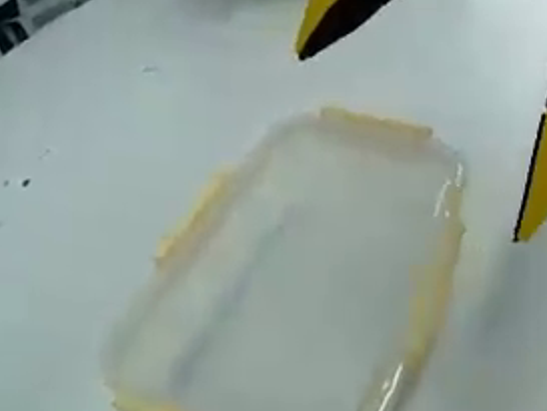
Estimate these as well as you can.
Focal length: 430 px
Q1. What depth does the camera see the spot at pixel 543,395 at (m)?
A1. 0.162 m

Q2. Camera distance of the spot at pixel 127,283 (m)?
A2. 0.265 m

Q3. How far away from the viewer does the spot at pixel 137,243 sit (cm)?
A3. 28.8 cm

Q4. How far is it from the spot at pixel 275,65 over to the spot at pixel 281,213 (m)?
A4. 0.218 m

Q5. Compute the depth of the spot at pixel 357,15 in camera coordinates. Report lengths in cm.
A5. 17.9 cm

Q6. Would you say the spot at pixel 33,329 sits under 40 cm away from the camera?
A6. yes

